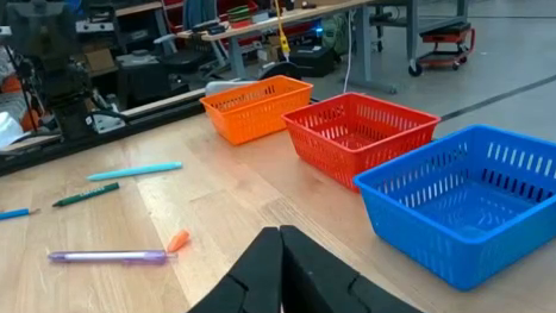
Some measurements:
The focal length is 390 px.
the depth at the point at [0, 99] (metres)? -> I'd estimate 2.541 metres.
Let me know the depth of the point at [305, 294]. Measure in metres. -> 0.076 metres or so.
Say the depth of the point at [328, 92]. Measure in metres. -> It's 3.407 metres away.
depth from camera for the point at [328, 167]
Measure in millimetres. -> Its depth is about 440 millimetres.
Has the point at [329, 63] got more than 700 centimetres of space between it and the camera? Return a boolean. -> False
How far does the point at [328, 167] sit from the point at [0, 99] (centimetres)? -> Close to 293.5 centimetres.
